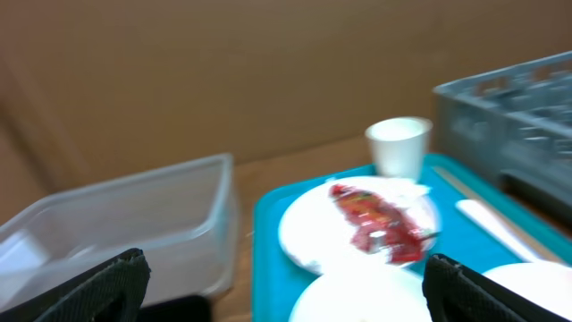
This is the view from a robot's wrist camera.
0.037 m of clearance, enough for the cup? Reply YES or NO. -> NO
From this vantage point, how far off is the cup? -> The cup sits about 0.388 m away.
